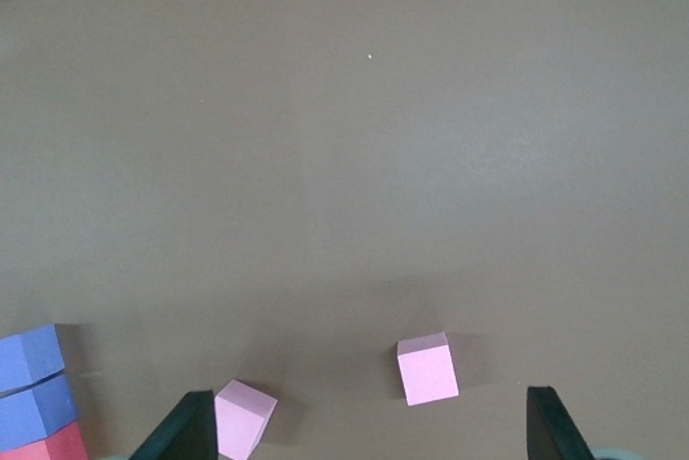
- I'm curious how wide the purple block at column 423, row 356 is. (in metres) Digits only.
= 0.06
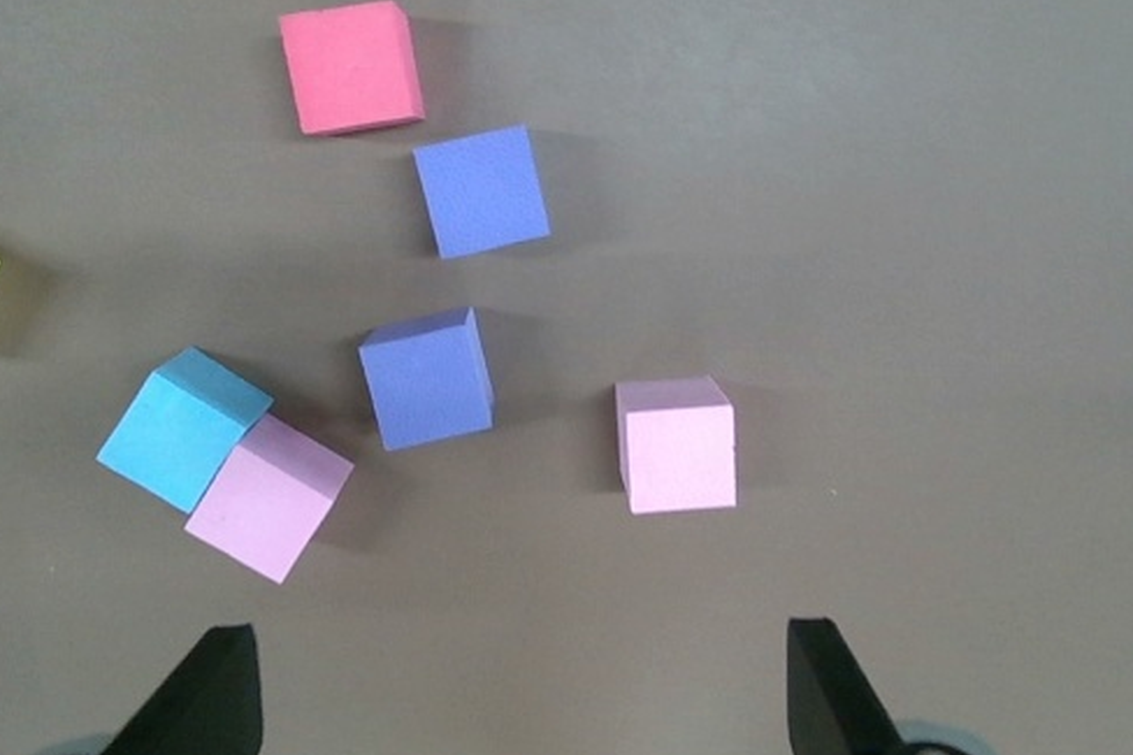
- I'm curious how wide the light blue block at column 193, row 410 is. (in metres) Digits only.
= 0.06
